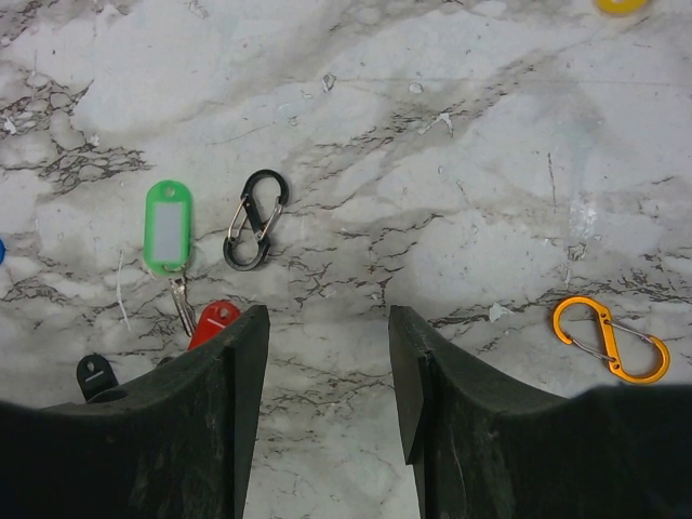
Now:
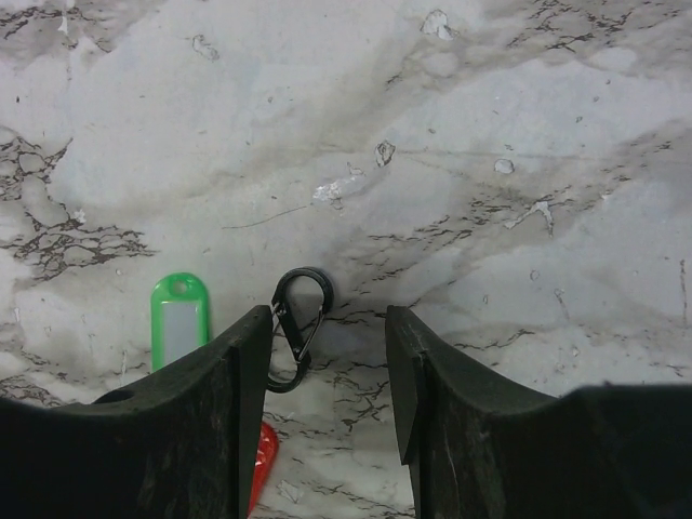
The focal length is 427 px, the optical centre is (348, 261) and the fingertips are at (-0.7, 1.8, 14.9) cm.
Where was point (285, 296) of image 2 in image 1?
[252, 194]
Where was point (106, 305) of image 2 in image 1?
[110, 212]
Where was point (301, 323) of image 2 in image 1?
[263, 217]
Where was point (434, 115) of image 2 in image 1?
[364, 52]
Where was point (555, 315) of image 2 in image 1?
[458, 200]
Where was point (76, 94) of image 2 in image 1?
[99, 46]
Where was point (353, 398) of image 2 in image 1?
[303, 278]
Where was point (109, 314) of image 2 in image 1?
[112, 219]
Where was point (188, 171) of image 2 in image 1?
[181, 101]
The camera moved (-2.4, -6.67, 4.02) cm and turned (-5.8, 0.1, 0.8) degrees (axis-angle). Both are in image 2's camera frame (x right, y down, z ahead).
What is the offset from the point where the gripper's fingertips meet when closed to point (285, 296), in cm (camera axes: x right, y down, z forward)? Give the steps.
Match in image 1: (252, 194)
Lens distortion: small
Corrected for the turn = (252, 194) rotated by (5.8, -0.1, -0.8) degrees = (248, 150)
Parallax in y = 150 - 296 = -146 px
Pixels from centre = 150 - 261 = -111 px
Depth = (focal length · move down - pixels from centre · move ahead) / parallax = (427 · (-6.67) - (-111) · 4.02) / (-146) = (-2848.09 - (-446.22)) / (-146) = -2401.87 / (-146) = 16.5 cm
Right of the camera = (x - centre x) · depth / focal length = (285 - 348) · 16.5 / 427 = -2.4 cm
Down from the camera = (y - centre y) · depth / focal length = (296 - 261) · 16.5 / 427 = 1.4 cm
Offset = (right, down, depth) - fingertips = (-2.4, 1.4, 16.5) - (-0.7, 1.8, 14.9) = (-1.7, -0.4, 1.6) cm
If I closed now, would that point be between the fingertips? maybe
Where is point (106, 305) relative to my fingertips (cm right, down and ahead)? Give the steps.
Match in image 1: (110, 212)
Lens distortion: small
Corrected for the turn = (110, 212) rotated by (5.8, -0.1, -0.8) degrees = (104, 171)
Parallax in y = 171 - 305 = -134 px
Pixels from centre = 171 - 261 = -90 px
Depth = (focal length · move down - pixels from centre · move ahead) / parallax = (427 · (-6.67) - (-90) · 4.02) / (-134) = (-2848.09 - (-361.8)) / (-134) = -2486.29 / (-134) = 18.6 cm
Right of the camera = (x - centre x) · depth / focal length = (106 - 348) · 18.6 / 427 = -10.5 cm
Down from the camera = (y - centre y) · depth / focal length = (305 - 261) · 18.6 / 427 = 1.9 cm
Offset = (right, down, depth) - fingertips = (-10.5, 1.9, 18.6) - (-0.7, 1.8, 14.9) = (-9.8, 0.1, 3.7) cm
If I closed now, would that point be between the fingertips? no
